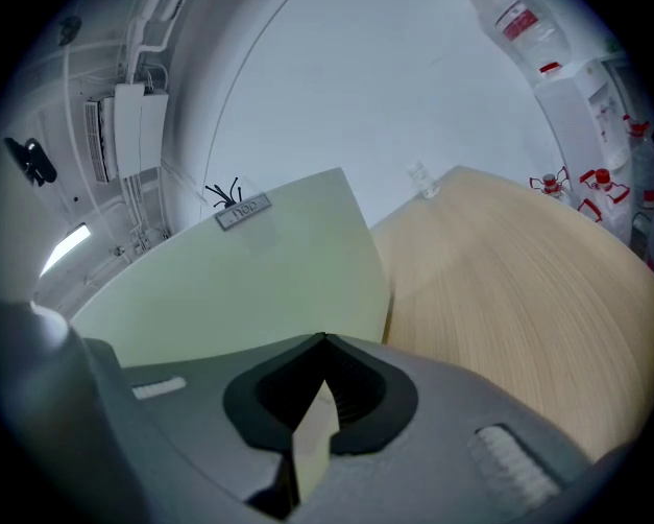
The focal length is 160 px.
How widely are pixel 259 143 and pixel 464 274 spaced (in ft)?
3.861

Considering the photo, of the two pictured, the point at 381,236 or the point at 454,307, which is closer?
the point at 454,307

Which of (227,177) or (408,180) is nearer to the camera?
(408,180)

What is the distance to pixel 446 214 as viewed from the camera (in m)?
0.366

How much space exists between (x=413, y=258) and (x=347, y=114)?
720mm

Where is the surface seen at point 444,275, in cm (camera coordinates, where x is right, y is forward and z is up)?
(21.0, 24.4, -2.5)

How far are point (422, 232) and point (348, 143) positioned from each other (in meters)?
0.574

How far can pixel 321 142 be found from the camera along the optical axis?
2.269ft

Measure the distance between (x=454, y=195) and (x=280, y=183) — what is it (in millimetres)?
940

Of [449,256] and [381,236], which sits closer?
[449,256]

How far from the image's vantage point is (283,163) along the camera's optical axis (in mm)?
841

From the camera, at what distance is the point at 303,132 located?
68.7 cm

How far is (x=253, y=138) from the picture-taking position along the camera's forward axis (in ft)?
2.610

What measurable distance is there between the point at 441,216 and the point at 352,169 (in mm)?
525

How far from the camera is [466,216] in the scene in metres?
0.292

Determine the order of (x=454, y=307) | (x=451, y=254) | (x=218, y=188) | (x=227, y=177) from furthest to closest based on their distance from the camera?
(x=227, y=177) > (x=218, y=188) > (x=451, y=254) > (x=454, y=307)

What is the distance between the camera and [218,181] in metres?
1.131

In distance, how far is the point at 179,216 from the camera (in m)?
1.798

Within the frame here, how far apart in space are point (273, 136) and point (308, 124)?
0.241m

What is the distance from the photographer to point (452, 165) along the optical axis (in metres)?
0.524

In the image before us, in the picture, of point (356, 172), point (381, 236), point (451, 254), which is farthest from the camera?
point (356, 172)

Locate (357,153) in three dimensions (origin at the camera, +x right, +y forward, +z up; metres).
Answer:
(0.149, 0.668, 0.525)

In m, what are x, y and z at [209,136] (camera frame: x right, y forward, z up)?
(-0.968, 0.885, 1.026)
